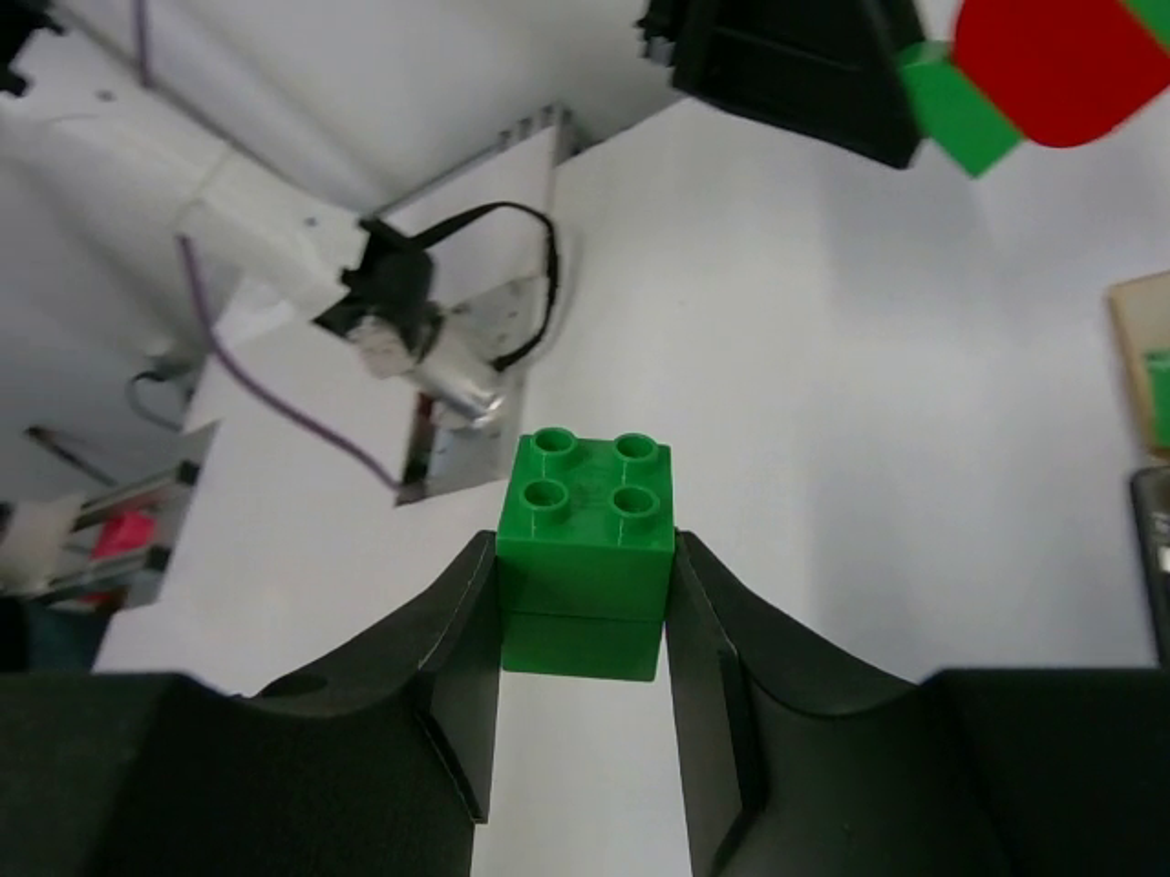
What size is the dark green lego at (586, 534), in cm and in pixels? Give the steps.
Physical size ≈ 4.8 cm
Edges: (576, 675), (593, 441)
Apparent size = sqrt((593 - 576)^2 + (675 - 441)^2) = 235 px
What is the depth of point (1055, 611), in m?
0.314
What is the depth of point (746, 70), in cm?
24.7
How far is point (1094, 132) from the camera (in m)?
0.219
